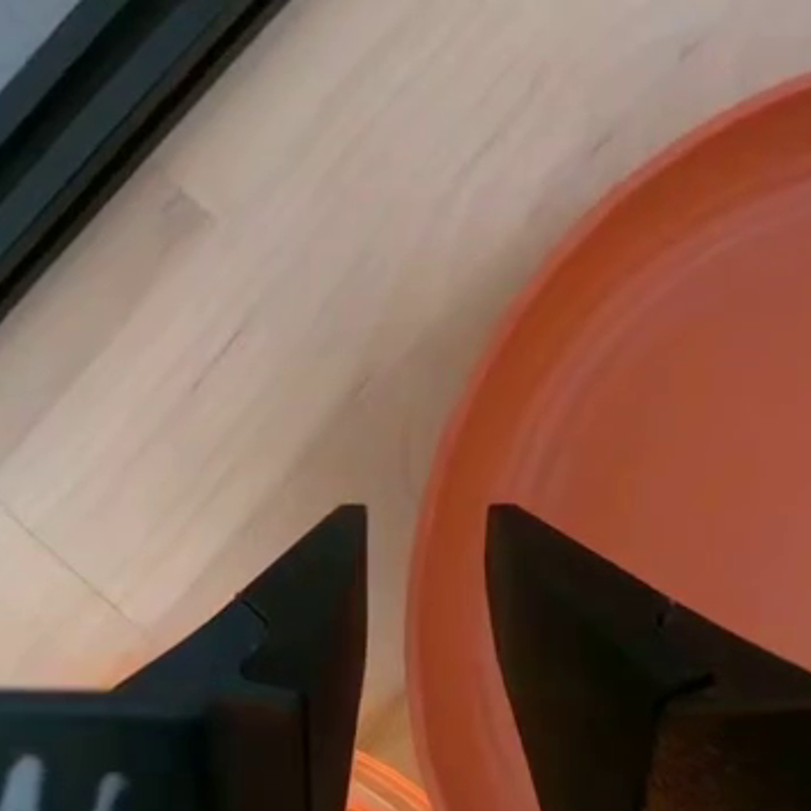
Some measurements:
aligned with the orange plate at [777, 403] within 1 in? No
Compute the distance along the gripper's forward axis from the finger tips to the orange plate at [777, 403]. Approximately 2.9 cm
